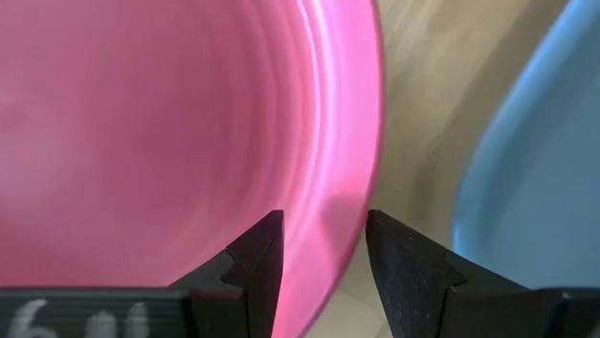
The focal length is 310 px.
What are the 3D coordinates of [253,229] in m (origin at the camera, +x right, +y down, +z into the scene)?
(-0.013, 0.017, 0.087)

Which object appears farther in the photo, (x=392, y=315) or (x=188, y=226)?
(x=188, y=226)

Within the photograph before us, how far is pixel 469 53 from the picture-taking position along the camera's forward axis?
0.123 meters

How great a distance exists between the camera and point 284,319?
0.103 m

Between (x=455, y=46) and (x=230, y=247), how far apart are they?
0.375 ft

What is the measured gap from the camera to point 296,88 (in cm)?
11.8

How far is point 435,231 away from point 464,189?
0.032 m

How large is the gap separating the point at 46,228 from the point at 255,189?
0.086 m

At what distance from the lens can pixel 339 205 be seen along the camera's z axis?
108 mm

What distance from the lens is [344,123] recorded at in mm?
109

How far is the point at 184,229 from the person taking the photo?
0.128 m

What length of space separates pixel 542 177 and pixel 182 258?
0.157 m

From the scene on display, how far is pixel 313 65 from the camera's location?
0.115 metres

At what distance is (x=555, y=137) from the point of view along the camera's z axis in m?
0.128

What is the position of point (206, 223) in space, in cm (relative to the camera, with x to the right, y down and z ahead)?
(-3.9, 2.3, 12.8)

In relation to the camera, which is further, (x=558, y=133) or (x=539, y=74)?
(x=558, y=133)

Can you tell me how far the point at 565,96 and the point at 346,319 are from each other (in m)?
0.132

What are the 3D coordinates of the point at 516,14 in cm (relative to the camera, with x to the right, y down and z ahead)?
(8.6, -6.1, 12.2)

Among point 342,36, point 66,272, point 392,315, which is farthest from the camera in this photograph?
point 66,272

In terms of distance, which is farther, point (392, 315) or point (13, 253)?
point (13, 253)

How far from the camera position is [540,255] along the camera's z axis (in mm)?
136

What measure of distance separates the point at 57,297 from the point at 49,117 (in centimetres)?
11.4

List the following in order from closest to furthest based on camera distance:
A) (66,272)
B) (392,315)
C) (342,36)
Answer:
1. (392,315)
2. (342,36)
3. (66,272)
